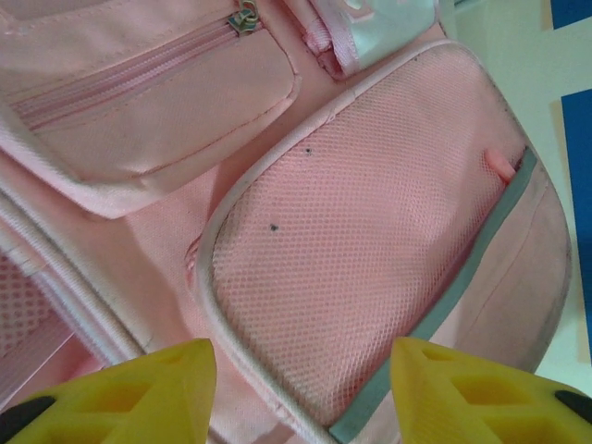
**distance camera pixel <494, 165>**
About 20.5 cm

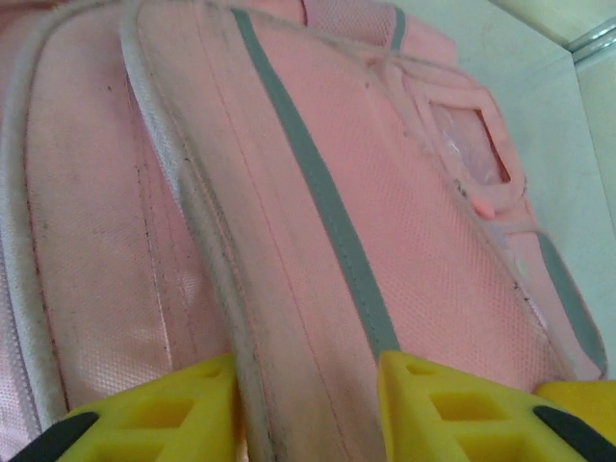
**distance camera pixel <516, 79>**
About 47.3 cm

